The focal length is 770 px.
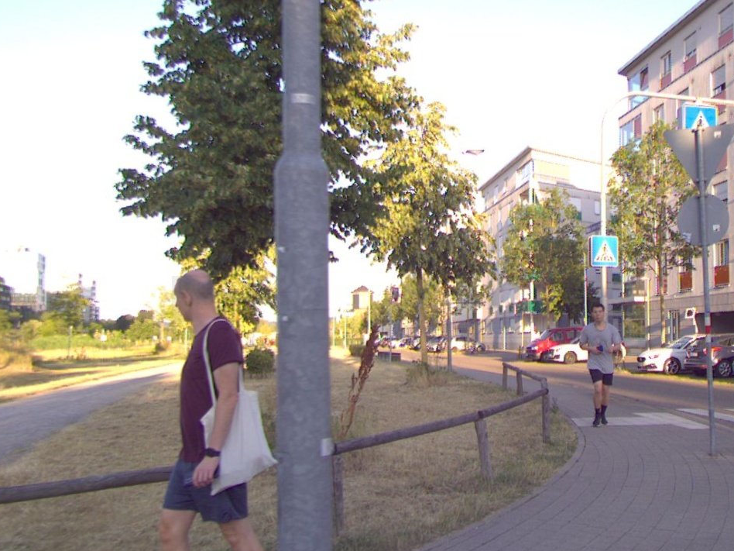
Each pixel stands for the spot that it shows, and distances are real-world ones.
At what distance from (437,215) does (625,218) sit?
54.3ft

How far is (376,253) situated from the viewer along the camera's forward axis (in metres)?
17.8

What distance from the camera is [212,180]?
707 centimetres

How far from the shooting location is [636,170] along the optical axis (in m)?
30.7

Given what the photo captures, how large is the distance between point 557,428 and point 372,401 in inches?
196

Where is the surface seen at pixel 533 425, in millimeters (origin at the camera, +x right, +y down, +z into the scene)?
(2434, 2095, 10887)

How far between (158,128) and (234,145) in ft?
2.31

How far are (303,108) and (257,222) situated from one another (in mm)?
5202

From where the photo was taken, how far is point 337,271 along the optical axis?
239 cm

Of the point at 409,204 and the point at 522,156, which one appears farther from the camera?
the point at 522,156

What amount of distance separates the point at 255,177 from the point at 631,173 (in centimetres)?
2737

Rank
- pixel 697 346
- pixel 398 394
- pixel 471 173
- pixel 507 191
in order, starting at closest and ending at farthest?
1. pixel 398 394
2. pixel 471 173
3. pixel 697 346
4. pixel 507 191

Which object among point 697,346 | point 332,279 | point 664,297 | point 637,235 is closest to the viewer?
point 332,279

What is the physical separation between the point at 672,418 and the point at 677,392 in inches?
229

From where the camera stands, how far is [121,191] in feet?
24.5

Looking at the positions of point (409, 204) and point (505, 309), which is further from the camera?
point (505, 309)

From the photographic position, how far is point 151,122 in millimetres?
7478

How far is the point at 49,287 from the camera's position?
52.2 m

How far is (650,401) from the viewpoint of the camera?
45.0ft

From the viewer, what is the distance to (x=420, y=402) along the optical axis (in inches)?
572

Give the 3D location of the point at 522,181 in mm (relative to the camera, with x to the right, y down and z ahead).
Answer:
(15401, -8916, 74660)

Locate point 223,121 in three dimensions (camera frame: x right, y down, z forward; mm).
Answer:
(-1360, -1434, 7810)
